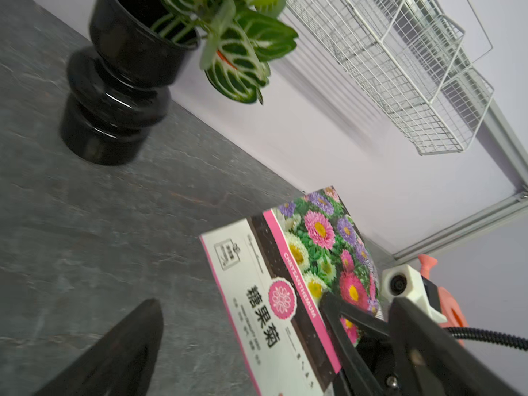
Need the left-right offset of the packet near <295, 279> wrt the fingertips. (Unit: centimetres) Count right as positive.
+1.7

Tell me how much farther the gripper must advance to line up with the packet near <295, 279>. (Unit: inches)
2.3

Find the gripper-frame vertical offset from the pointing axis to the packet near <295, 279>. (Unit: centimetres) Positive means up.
-4.9

